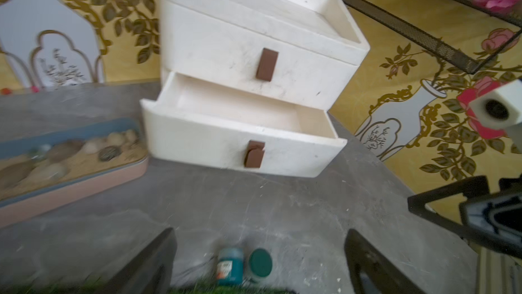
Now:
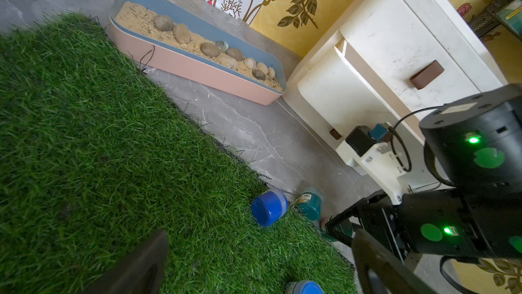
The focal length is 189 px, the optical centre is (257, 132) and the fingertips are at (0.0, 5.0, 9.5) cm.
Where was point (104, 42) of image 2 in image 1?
out of view
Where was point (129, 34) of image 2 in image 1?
out of view
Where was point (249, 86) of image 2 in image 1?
[92, 181]
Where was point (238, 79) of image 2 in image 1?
[67, 187]
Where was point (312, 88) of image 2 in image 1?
[158, 148]
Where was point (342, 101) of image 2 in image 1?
[196, 145]
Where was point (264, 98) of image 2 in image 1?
[130, 173]
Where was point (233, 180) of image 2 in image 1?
out of view
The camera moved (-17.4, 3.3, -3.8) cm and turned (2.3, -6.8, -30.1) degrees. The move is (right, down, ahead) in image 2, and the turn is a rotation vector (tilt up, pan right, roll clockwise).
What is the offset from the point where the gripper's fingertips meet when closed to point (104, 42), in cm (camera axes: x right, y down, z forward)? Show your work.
In image 1: out of view, so can't triangulate
Estimated depth ≈ 22.4 cm
Right of the camera ≈ -18.3 cm
Down from the camera ≈ -10.0 cm
From the fingertips = (right, down, depth) - fingertips = (-18.3, -10.0, 22.4) - (0.0, 5.0, 9.5) = (-18.3, -15.0, 12.9) cm
Would the fingertips close on that exact spot? no
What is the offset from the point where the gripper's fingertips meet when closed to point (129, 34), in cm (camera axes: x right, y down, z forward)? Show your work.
In image 1: out of view, so can't triangulate
Estimated depth ≈ 21.2 cm
Right of the camera ≈ -14.5 cm
Down from the camera ≈ -10.3 cm
From the fingertips = (right, down, depth) - fingertips = (-14.5, -10.3, 21.2) - (0.0, 5.0, 9.5) = (-14.5, -15.3, 11.7) cm
Would the fingertips close on that exact spot? no
